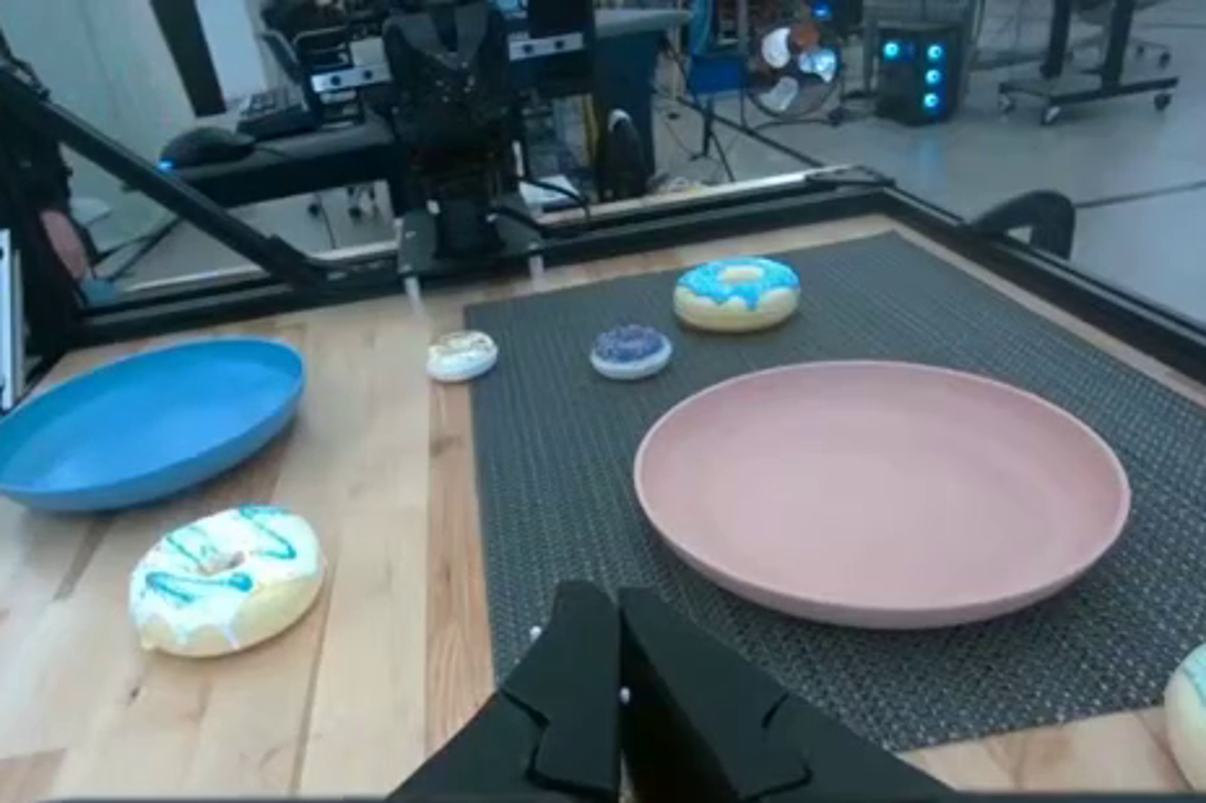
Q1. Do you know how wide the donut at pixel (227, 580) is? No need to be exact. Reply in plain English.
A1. The physical width of the donut at pixel (227, 580) comes out to 3 inches.

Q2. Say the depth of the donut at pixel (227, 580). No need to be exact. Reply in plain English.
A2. Along the camera's viewing axis, the donut at pixel (227, 580) is 14 inches out.

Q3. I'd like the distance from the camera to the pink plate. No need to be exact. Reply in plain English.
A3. The camera is separated from the pink plate by 15 inches.

